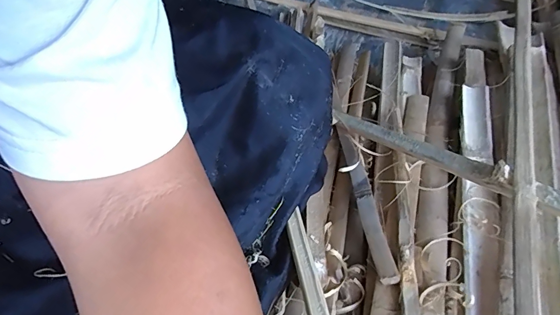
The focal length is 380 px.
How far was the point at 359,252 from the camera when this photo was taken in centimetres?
39.5

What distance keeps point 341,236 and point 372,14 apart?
2.272ft

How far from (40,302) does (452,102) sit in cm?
53.8

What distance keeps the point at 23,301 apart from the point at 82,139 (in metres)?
0.197

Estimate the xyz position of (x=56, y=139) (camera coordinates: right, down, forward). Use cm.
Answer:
(-9.5, -0.8, 16.0)

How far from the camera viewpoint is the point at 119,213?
0.582ft

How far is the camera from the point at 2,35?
147mm

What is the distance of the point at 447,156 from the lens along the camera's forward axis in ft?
1.289

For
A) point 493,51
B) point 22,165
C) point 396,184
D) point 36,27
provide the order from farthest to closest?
point 493,51 > point 396,184 > point 22,165 > point 36,27

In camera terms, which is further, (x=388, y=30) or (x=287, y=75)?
(x=388, y=30)

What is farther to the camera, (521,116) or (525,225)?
(521,116)

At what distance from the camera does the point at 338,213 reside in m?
0.428

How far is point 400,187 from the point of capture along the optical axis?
41.7 centimetres

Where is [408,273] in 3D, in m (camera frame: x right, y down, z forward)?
(0.113, 0.102, 0.331)

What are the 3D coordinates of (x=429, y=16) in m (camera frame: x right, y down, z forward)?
(0.359, -0.339, 0.906)

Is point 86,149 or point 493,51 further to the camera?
point 493,51

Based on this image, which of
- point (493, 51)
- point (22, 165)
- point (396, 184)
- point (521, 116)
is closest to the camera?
point (22, 165)

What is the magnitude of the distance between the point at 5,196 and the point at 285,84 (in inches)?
10.80

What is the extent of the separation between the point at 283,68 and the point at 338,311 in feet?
0.783

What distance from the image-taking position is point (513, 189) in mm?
327

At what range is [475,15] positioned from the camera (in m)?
0.885

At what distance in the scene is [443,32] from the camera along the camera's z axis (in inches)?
32.86

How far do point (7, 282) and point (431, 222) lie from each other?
1.249 feet
